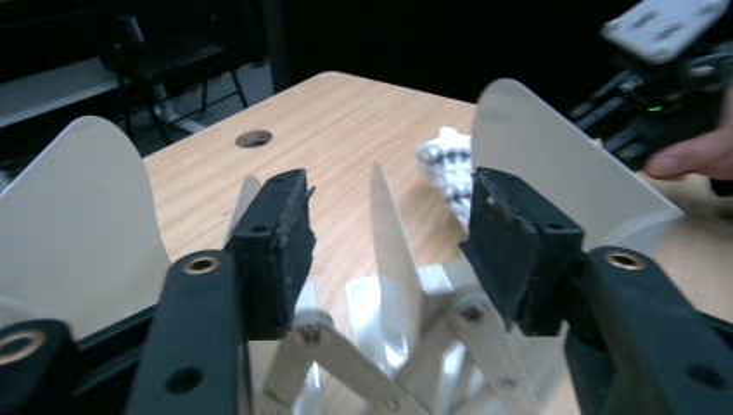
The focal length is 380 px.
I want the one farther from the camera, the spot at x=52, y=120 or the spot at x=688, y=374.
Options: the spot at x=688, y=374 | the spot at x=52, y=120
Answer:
the spot at x=52, y=120
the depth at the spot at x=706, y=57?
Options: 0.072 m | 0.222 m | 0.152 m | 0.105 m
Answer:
0.222 m
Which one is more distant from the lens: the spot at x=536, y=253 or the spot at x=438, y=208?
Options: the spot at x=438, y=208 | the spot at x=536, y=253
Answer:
the spot at x=438, y=208
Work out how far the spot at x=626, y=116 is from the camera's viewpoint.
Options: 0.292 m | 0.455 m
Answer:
0.292 m
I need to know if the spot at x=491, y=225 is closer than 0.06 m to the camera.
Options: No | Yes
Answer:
No
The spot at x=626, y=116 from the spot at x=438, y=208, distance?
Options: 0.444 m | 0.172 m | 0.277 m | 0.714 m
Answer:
0.172 m
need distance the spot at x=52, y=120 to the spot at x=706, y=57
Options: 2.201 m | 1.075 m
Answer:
2.201 m
